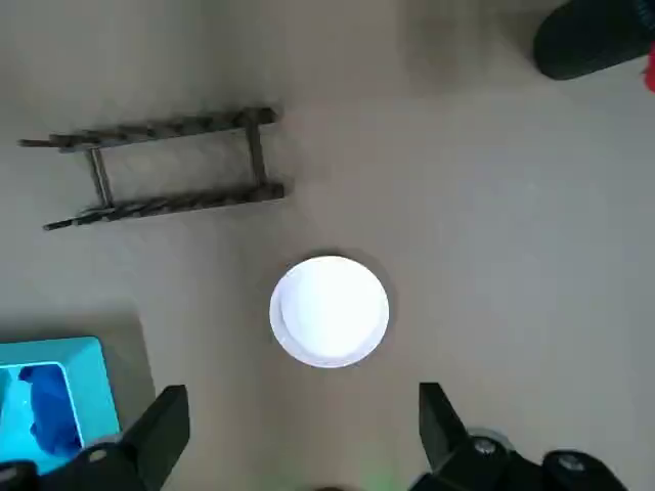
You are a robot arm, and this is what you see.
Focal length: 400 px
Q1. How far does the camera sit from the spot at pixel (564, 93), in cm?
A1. ~56.0cm

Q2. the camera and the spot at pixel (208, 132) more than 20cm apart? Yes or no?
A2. yes

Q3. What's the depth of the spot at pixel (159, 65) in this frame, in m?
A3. ~0.551m

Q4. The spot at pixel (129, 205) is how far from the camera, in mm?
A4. ~596mm

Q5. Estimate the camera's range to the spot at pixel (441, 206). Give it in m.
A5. ~0.597m

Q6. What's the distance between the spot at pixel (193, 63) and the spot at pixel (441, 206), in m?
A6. ~0.411m

